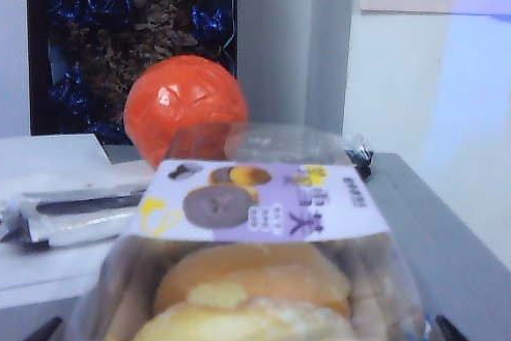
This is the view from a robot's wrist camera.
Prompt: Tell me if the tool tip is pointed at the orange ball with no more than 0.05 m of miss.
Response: No

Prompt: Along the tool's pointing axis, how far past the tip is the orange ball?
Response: 0.186 m

